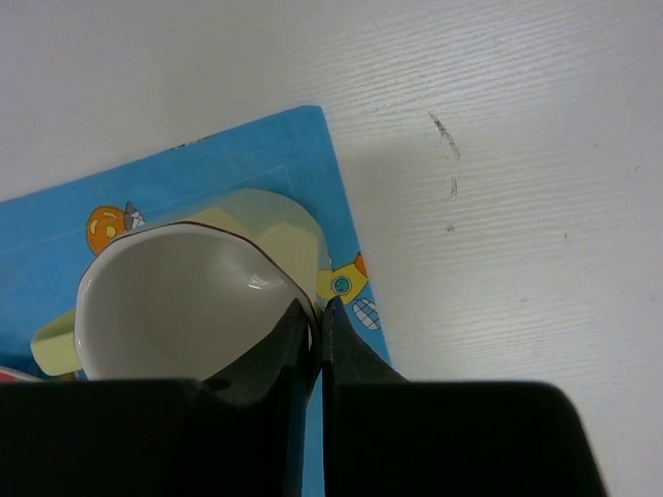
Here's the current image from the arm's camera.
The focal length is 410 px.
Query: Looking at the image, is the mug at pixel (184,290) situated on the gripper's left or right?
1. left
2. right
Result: 1.
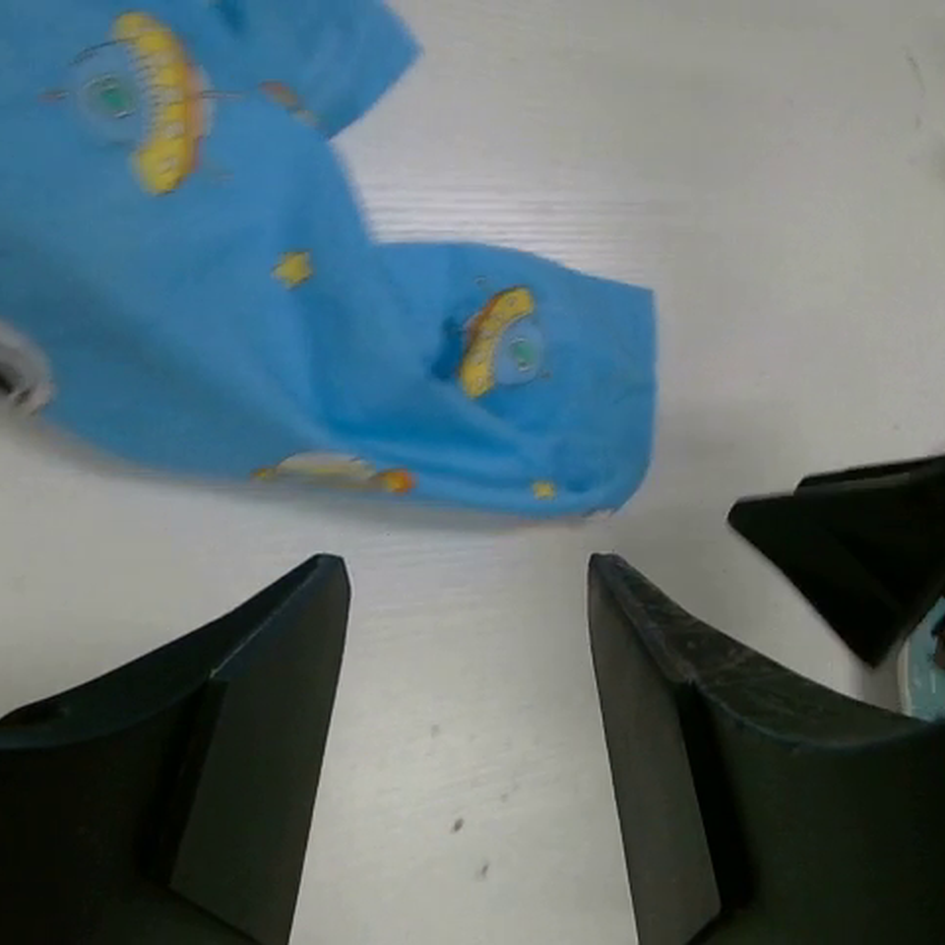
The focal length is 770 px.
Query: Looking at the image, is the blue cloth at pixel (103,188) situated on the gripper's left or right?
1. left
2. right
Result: 1.
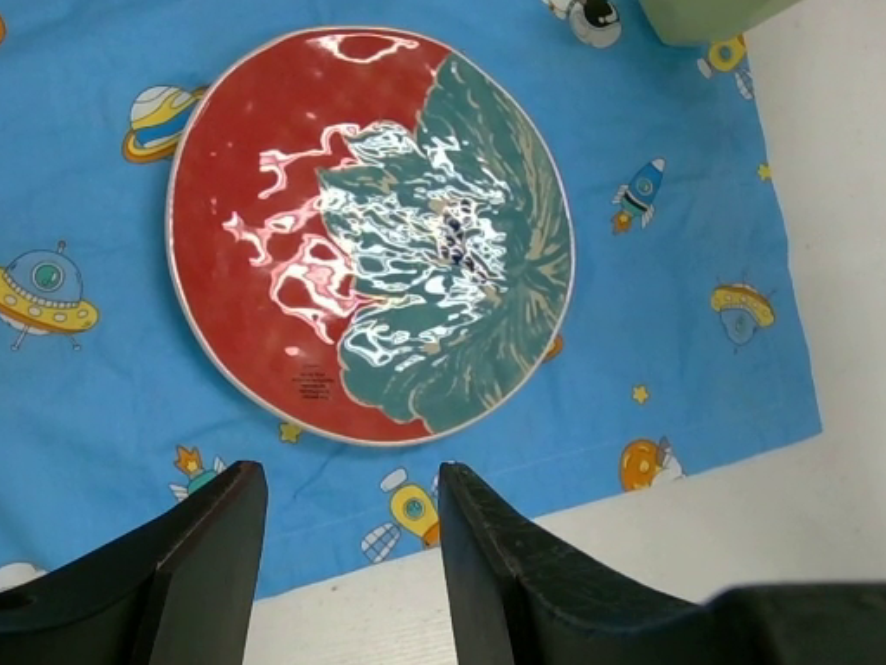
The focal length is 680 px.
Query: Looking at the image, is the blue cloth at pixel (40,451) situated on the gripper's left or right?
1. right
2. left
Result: 2.
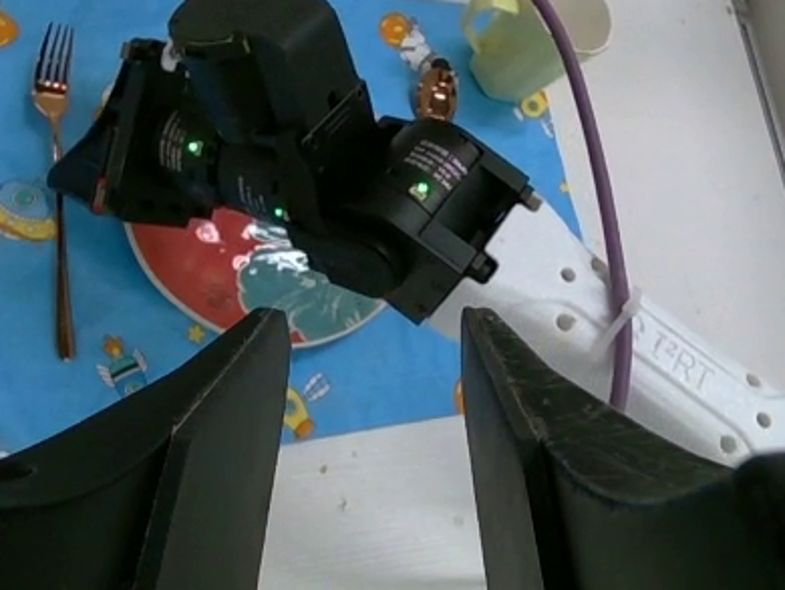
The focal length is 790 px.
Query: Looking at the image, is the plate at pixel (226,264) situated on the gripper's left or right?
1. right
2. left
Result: 2.
